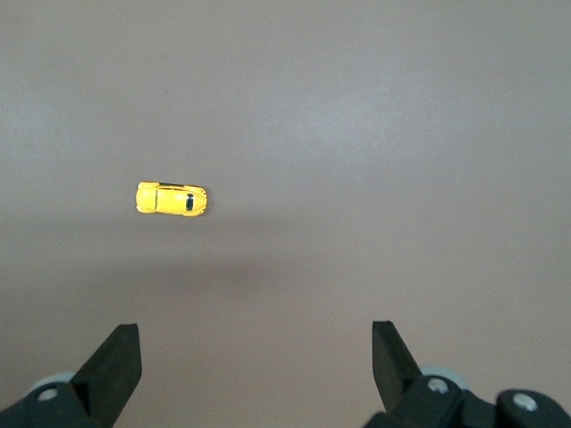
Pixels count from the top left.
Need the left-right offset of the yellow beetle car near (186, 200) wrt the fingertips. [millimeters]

Left 127 mm

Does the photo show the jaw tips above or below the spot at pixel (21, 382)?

Above

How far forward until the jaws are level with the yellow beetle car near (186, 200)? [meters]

0.416 m

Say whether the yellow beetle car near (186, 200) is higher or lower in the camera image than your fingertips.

Higher

